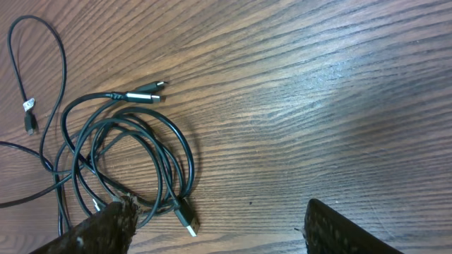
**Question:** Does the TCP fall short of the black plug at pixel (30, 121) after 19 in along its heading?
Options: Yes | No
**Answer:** No

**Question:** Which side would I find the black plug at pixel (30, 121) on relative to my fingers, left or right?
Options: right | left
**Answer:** left

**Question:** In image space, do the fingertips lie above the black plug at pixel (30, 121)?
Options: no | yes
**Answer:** no

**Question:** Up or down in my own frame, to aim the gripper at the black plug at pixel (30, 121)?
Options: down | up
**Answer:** down

